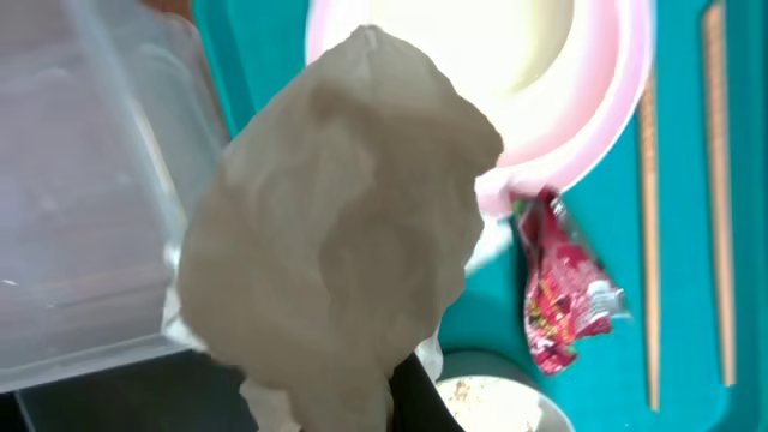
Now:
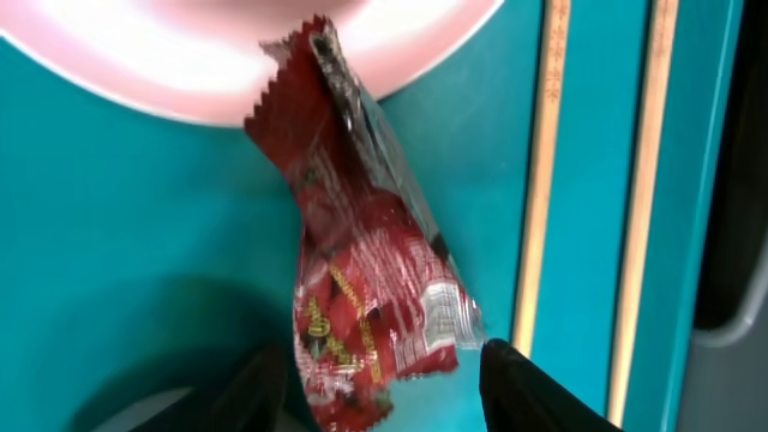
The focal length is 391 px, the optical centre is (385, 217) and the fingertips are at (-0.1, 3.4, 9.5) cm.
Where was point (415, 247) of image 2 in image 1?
[582, 264]
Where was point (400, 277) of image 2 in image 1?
[574, 282]
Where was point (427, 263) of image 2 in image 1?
[589, 271]
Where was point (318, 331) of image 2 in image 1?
[535, 314]
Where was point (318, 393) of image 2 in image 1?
[535, 347]
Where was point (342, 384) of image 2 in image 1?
[547, 341]
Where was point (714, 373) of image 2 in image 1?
out of view
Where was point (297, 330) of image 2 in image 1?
[526, 314]
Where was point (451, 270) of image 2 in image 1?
[604, 275]
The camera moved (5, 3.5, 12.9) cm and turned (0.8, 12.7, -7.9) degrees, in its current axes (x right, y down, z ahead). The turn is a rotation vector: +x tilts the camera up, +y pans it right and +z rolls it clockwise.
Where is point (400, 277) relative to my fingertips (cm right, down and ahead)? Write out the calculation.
Match in image 1: (574, 282)
Lens distortion: small
Corrected for the turn = (574, 282) rotated by (-0.8, -12.7, 7.9) degrees = (467, 301)
Parallax in x = 467 - 400 = 67 px
Pixels from centre = 467 - 385 = 82 px
Depth = (focal length * move right - pixels from centre * move ahead) / parallax = (391 * 5 - 82 * 12.9) / 67 = (1955 - 1057.8) / 67 = 897.2 / 67 = 13.4 cm
Right of the camera = (x - centre x) * depth / focal length = (400 - 385) * 13.4 / 391 = 0.5 cm
Down from the camera = (y - centre y) * depth / focal length = (277 - 217) * 13.4 / 391 = 2.1 cm
Offset = (right, down, depth) - fingertips = (0.5, 2.1, 13.4) - (-0.1, 3.4, 9.5) = (0.6, -1.3, 3.9) cm
Between the fingers? no
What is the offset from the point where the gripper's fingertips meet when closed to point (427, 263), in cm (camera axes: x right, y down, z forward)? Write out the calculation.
Match in image 1: (589, 271)
Lens distortion: small
Corrected for the turn = (589, 271) rotated by (-0.8, -12.7, 7.9) degrees = (481, 292)
Parallax in x = 481 - 427 = 54 px
Pixels from centre = 481 - 385 = 96 px
Depth = (focal length * move right - pixels from centre * move ahead) / parallax = (391 * 5 - 96 * 12.9) / 54 = (1955 - 1238.4) / 54 = 716.6 / 54 = 13.3 cm
Right of the camera = (x - centre x) * depth / focal length = (427 - 385) * 13.3 / 391 = 1.4 cm
Down from the camera = (y - centre y) * depth / focal length = (263 - 217) * 13.3 / 391 = 1.6 cm
Offset = (right, down, depth) - fingertips = (1.4, 1.6, 13.3) - (-0.1, 3.4, 9.5) = (1.5, -1.8, 3.8) cm
Between the fingers? no
